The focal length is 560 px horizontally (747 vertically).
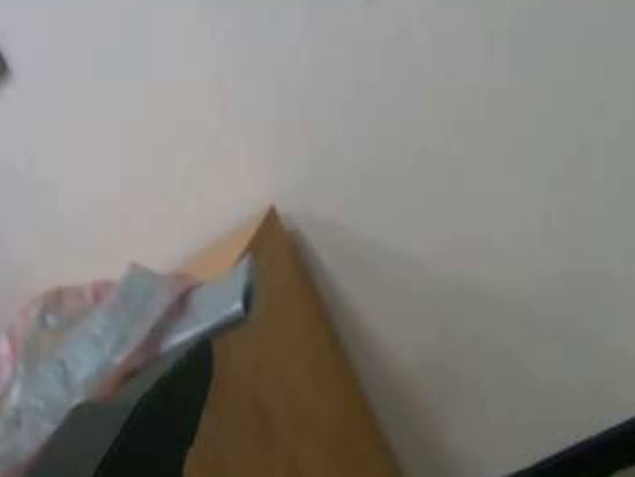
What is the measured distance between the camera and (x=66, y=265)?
75.9 cm

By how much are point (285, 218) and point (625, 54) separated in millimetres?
399

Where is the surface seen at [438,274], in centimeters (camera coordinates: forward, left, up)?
(66.5, -14.5, -3.2)

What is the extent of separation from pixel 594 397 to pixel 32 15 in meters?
0.74

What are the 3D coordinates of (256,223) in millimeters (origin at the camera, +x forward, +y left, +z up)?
(639, 64, 12)

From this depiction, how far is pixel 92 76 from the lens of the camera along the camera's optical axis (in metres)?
0.69

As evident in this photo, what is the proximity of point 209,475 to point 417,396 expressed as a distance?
366 mm

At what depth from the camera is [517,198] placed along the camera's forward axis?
0.62 metres

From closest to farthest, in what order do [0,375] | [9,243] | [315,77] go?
[0,375] → [315,77] → [9,243]

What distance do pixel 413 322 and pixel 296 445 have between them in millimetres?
216

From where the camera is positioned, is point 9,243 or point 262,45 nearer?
point 262,45

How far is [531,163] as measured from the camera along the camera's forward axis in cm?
60.6

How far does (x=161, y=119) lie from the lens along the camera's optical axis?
68.2 centimetres

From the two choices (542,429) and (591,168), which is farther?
(542,429)

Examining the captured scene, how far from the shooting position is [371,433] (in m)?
0.71

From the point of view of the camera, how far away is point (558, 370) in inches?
26.29

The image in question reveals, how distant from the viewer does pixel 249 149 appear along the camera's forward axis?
0.67 meters

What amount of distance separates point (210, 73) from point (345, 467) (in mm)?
359

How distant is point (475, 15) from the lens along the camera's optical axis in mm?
579

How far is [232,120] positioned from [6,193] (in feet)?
0.98

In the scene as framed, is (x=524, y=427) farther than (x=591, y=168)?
Yes

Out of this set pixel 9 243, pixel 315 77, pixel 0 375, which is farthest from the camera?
pixel 9 243

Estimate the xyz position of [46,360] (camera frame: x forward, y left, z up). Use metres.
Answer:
(0.469, 0.209, -0.073)
